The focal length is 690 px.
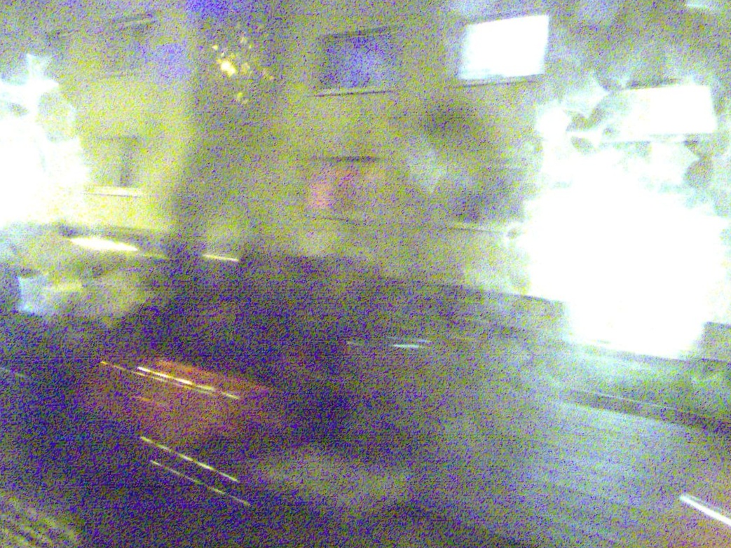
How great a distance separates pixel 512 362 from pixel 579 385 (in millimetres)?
1666

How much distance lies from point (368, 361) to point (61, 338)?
127 cm

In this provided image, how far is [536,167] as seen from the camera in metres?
12.6

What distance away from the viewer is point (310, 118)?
1686 cm

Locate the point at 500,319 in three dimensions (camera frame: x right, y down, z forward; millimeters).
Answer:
(2483, 803, 12451)

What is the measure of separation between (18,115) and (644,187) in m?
18.1

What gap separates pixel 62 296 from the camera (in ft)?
12.2

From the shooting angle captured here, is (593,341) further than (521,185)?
No

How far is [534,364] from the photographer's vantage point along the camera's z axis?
9.68 metres

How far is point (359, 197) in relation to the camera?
13.9m

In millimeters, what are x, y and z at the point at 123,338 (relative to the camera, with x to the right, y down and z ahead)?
(-898, 236, 2767)

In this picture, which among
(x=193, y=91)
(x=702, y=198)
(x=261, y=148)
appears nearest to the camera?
(x=702, y=198)

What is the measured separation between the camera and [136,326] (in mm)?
2673

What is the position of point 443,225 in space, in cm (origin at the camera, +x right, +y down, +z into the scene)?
(160, -95, 1403)

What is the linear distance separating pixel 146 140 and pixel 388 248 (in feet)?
20.8

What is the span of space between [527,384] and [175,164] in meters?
10.5

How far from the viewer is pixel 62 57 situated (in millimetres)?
20733

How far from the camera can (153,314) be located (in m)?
2.64

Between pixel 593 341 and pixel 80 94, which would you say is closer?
pixel 593 341

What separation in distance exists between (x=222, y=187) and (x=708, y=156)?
10618mm

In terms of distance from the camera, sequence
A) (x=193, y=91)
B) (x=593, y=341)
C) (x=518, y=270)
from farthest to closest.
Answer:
(x=193, y=91)
(x=518, y=270)
(x=593, y=341)

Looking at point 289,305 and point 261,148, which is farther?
point 261,148

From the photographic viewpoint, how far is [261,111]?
56.2ft
